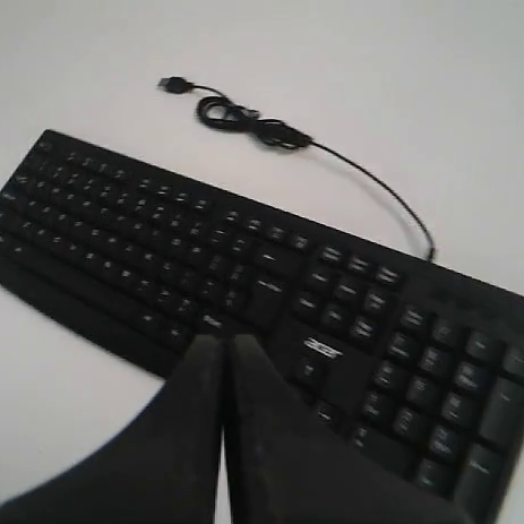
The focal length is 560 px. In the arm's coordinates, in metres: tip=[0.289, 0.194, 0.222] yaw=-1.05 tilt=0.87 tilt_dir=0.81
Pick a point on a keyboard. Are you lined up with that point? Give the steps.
Keyboard: pixel (418, 359)
Going straight down, the gripper lands at: (343, 487)
Offset right in the picture: about 0.050 m
Offset up in the picture: about 0.066 m
Picture right, in the arm's axes = (cos(yaw), sin(yaw)) = (cos(-1.05), sin(-1.05)) = (0.498, -0.867)
Picture up, in the arm's axes = (-sin(yaw), cos(yaw)) = (0.867, 0.498)
Move = offset right * picture right + offset up * picture up = 0.050 * (0.498, -0.867) + 0.066 * (0.867, 0.498) = (0.082, -0.010) m
Target = tip + move = (0.289, 0.194) + (0.082, -0.010) = (0.371, 0.184) m
Distance to move = sqrt(0.082^2 + (-0.010)^2) = 0.083 m
Lined up (within 0.02 m)? 0.083 >= 0.02, so no
